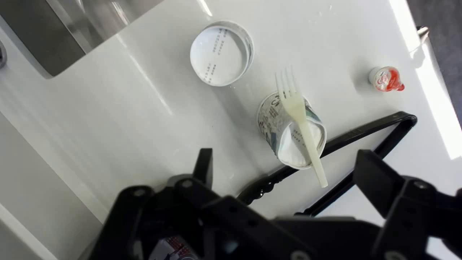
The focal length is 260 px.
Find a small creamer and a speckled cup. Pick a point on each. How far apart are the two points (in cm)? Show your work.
Small creamer: at (386, 78), depth ≈ 36.2 cm
Speckled cup: at (271, 120), depth ≈ 34.5 cm
Difference in the image plane ≈ 17.0 cm
Depth difference = 36.2 - 34.5 = 1.7 cm
Distance = √(difference in the image plane² + depth difference²) = √(17.0² + 1.7²) = 17.1 cm
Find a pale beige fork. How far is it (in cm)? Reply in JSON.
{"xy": [307, 139], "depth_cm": 30.0}
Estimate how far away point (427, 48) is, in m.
0.394
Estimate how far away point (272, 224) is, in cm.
8.4
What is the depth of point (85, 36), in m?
0.380
